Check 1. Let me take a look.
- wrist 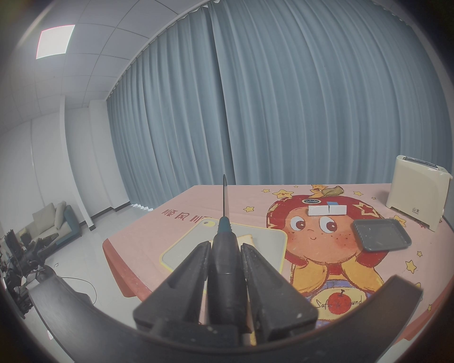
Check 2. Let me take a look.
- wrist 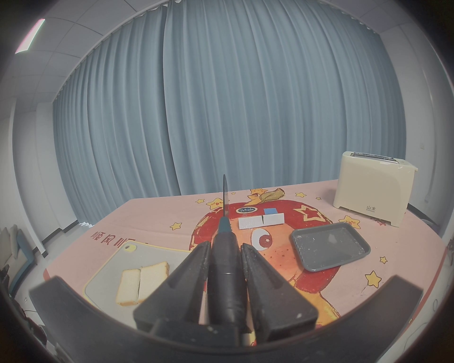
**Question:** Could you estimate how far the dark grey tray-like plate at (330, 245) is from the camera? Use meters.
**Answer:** 0.188

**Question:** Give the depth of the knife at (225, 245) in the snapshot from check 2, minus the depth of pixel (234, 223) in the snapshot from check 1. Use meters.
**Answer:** -0.264

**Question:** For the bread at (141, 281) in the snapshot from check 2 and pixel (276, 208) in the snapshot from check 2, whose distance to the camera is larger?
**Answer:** pixel (276, 208) in the snapshot from check 2

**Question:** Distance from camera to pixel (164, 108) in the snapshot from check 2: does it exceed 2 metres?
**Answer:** no

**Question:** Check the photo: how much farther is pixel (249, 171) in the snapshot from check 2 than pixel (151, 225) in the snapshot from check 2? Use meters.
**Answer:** 0.658

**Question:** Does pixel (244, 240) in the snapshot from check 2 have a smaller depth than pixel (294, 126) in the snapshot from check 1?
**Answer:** yes

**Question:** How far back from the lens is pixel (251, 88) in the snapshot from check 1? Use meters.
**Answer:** 0.858

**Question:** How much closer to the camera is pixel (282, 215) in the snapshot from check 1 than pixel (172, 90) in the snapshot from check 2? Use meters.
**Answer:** 0.470

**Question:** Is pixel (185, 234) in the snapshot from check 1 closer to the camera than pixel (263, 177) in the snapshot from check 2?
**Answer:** yes

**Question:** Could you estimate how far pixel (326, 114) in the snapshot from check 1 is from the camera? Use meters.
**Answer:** 0.690

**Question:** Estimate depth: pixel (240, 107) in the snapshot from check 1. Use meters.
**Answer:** 0.968

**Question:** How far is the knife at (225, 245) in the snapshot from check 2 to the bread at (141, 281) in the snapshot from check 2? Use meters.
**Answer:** 0.218

